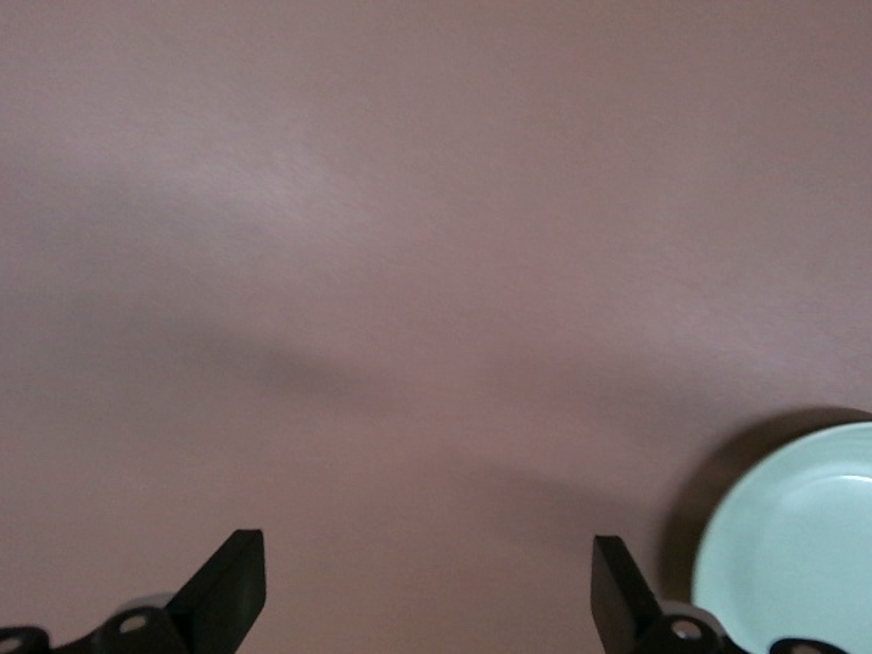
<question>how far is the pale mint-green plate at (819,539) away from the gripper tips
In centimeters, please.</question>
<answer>That's about 29.0cm.</answer>
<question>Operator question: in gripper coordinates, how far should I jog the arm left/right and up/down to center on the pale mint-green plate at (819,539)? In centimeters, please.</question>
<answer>It's 22.7cm to the right and 6.8cm down.</answer>
